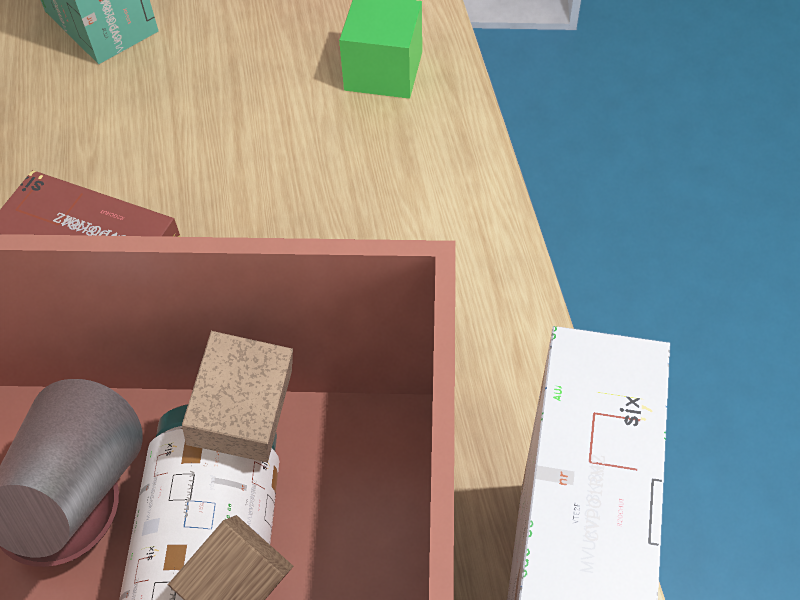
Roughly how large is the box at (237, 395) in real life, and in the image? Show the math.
Physical size ≈ 6.9 cm
Opposite edges: (222, 452), (252, 340)
Size in the image = √((252 - 222)² + (452 - 340)²) = 116 px
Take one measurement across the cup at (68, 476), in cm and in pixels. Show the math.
Physical size ≈ 6.3 cm
Opposite edges: (16, 435), (99, 501)
Size in the image = √((99 - 16)² + (501 - 435)²) = 106 px
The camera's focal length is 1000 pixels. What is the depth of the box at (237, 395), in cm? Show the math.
Depth = focal length · physical size / size in the image = 1000 · 6.9 / 116 = 59.5 cm
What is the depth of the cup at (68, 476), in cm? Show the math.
Depth = focal length · physical size / size in the image = 1000 · 6.3 / 106 = 59.4 cm
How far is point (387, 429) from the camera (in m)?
0.699
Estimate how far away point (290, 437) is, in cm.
69.8
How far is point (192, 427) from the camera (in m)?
0.573
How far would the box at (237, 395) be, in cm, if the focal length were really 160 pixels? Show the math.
Depth = focal length · physical size / size in the image = 160 · 6.9 / 116 = 9.5 cm
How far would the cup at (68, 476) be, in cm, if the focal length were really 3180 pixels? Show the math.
Depth = focal length · physical size / size in the image = 3180 · 6.3 / 106 = 189.0 cm
